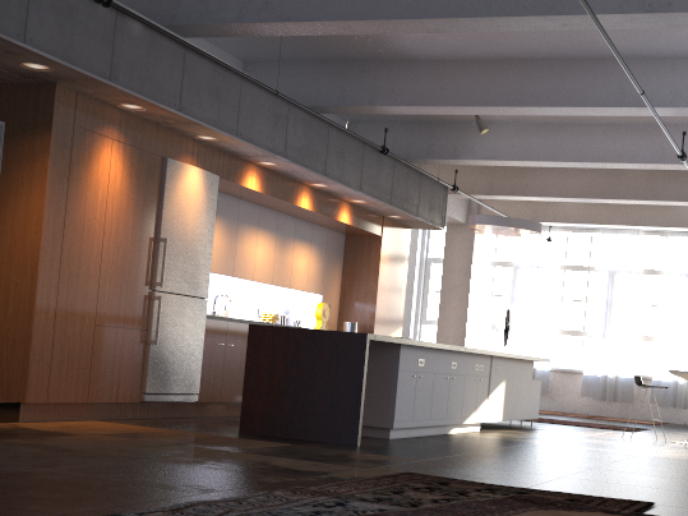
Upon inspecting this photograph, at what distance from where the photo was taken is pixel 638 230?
878 inches

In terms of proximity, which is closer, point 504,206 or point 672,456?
point 672,456

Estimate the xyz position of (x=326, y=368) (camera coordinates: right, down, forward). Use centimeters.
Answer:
(-15, 95, 969)

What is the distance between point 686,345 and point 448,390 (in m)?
11.0

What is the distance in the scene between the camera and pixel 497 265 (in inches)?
927

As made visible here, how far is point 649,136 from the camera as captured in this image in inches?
552

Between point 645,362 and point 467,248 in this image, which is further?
point 645,362

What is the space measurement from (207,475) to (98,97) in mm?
4297

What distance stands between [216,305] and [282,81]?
267 centimetres

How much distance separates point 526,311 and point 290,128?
1220 cm

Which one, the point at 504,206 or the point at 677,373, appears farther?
the point at 504,206

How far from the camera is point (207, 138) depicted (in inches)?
435

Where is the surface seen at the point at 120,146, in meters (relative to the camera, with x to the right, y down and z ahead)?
(-1.94, -0.96, 10.08)

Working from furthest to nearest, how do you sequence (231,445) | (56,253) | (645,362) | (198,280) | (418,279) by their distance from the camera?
(418,279), (645,362), (198,280), (56,253), (231,445)

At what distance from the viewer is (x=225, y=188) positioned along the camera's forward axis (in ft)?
40.6

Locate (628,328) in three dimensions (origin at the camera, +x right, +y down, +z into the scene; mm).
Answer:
(5645, 1399, 22091)

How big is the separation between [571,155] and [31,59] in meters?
7.81

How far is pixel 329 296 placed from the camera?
15.5m

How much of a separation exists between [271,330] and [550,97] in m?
3.92

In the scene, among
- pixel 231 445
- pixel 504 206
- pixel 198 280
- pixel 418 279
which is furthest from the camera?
pixel 418 279

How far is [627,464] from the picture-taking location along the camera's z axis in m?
10.0

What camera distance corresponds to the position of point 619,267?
22.4 meters

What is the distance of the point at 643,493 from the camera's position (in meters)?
7.48
